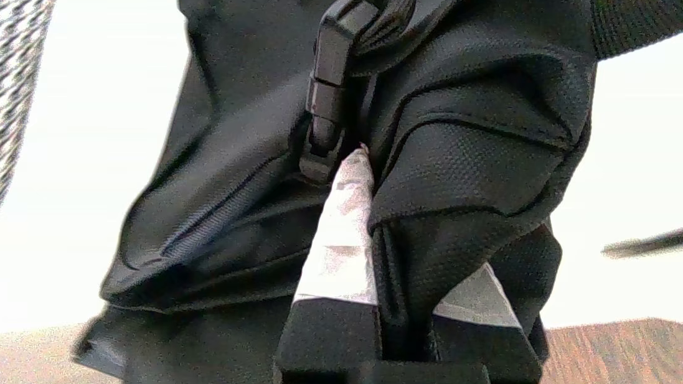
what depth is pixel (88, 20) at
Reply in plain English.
The camera sees pixel (88, 20) at a depth of 0.439 metres.
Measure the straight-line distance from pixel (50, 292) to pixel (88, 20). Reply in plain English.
Pixel (50, 292) and pixel (88, 20) sit about 0.288 metres from each other.
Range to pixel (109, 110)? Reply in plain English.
Seen from the camera, pixel (109, 110) lies at a depth of 0.409 metres.
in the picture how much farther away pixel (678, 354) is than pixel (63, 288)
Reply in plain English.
Taking pixel (63, 288) as the reference, pixel (678, 354) is farther away by 0.217 metres.
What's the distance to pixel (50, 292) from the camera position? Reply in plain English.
Pixel (50, 292) sits 0.389 metres from the camera.
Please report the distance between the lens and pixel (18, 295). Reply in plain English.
Relative to the camera, pixel (18, 295) sits at a depth of 0.403 metres.
